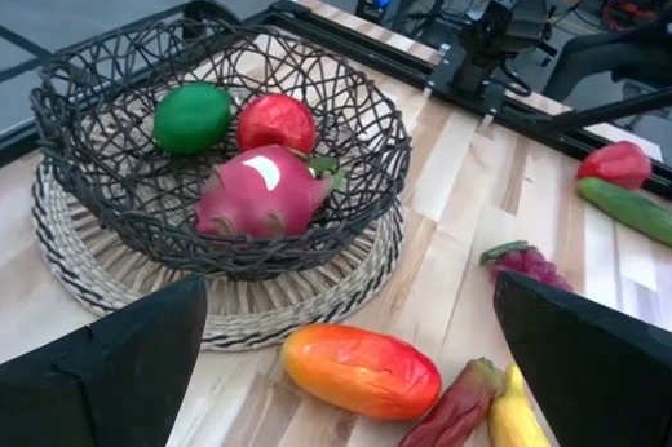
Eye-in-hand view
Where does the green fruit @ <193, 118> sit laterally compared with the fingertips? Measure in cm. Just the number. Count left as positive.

13.2

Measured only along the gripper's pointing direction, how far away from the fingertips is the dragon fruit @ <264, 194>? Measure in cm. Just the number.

20.8

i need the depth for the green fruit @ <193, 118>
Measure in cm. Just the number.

42.1

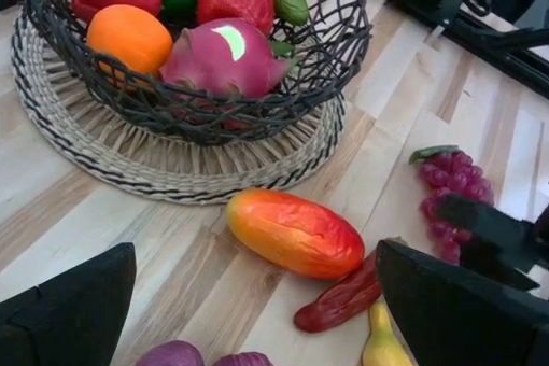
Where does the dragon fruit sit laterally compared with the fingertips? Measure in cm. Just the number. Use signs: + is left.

1.2

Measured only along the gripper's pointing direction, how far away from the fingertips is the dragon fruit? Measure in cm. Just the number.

19.6

